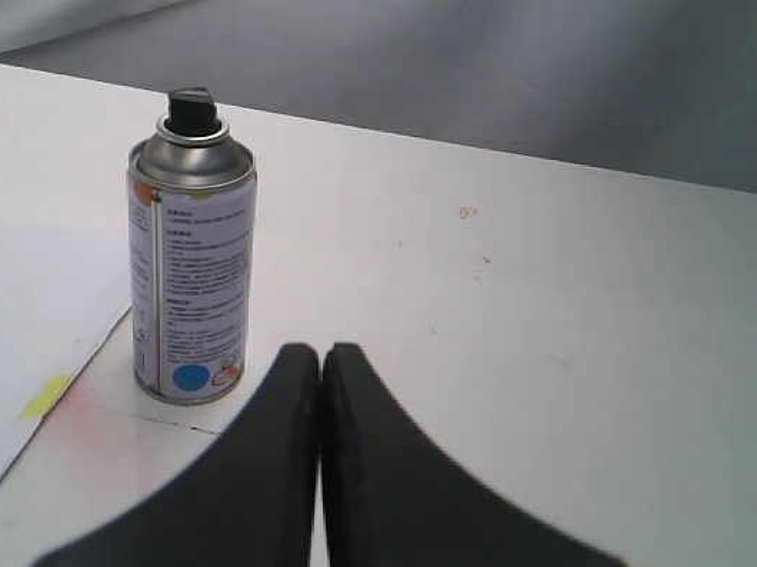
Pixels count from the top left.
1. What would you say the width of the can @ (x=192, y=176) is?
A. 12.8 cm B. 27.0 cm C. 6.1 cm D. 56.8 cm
C. 6.1 cm
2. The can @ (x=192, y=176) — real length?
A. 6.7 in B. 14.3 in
A. 6.7 in
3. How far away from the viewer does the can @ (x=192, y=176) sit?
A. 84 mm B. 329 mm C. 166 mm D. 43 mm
B. 329 mm
